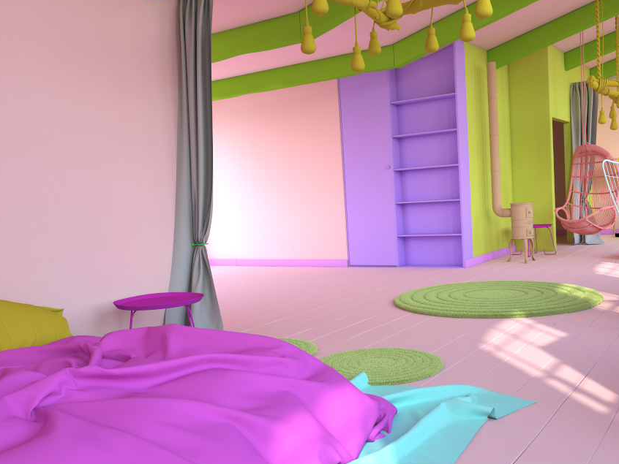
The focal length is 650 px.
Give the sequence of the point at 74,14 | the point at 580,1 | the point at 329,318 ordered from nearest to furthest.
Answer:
the point at 74,14, the point at 329,318, the point at 580,1

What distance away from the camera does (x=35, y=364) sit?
2.87 m

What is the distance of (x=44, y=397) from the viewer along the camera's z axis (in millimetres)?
2282

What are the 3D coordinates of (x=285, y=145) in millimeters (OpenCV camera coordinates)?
(-373, -1369, 10261)

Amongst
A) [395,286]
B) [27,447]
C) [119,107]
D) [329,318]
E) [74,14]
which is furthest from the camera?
[395,286]

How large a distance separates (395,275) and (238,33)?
3555 millimetres

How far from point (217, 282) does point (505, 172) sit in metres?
4.83

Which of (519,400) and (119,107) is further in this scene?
(119,107)

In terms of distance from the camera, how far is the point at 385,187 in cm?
928

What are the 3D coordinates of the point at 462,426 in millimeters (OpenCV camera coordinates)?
(687, 876, 2887)

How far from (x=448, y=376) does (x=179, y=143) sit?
2.79 m

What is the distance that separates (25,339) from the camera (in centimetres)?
345

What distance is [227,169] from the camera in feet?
36.1

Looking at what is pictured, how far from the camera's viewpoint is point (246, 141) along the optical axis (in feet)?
35.2

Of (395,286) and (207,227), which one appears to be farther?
(395,286)

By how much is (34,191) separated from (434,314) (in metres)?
3.27

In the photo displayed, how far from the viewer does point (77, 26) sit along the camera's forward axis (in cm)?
445

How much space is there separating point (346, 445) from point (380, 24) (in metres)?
3.45

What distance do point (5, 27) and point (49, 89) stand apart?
17.1 inches

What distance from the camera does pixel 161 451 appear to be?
199cm

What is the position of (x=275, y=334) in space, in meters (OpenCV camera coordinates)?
(-0.27, 0.82, 5.17)

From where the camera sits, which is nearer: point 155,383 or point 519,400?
point 155,383

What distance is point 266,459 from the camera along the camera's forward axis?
88.2 inches
